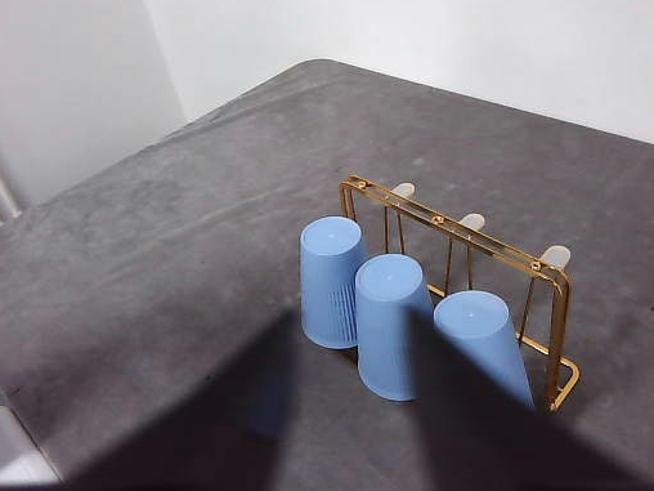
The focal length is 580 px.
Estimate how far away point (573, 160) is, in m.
0.80
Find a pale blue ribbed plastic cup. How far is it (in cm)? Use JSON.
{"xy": [334, 254], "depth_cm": 51.0}
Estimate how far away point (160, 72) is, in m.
1.64
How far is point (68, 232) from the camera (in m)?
0.84
